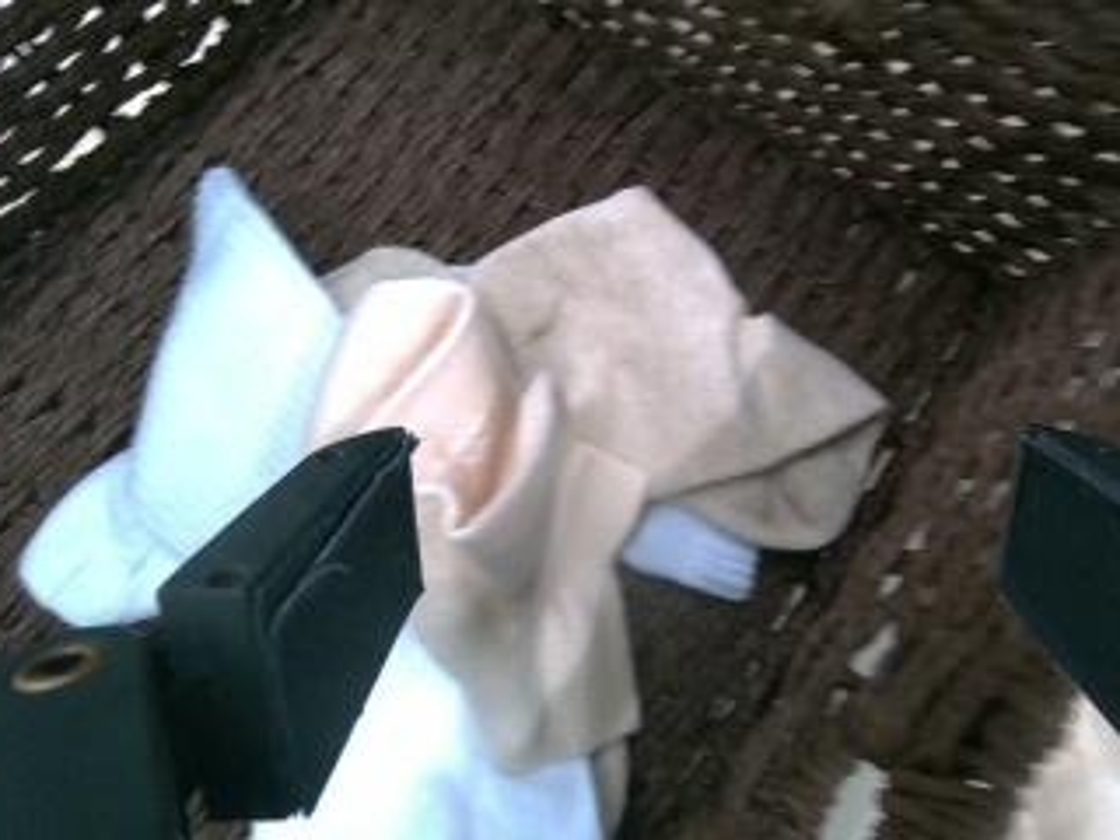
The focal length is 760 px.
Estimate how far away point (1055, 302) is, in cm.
19.3
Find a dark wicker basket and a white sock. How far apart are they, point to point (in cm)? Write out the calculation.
Dark wicker basket: pixel (1006, 183), depth: about 20.0 cm
White sock: pixel (680, 551), depth: about 20.6 cm
Offset across the image: about 13.1 cm
Depth offset = 20.6 - 20.0 = 0.6 cm
Total distance = sqrt(offset across the image^2 + depth offset^2) = sqrt(13.1^2 + 0.6^2) = 13.1 cm
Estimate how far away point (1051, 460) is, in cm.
8.6
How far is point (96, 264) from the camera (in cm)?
21.4
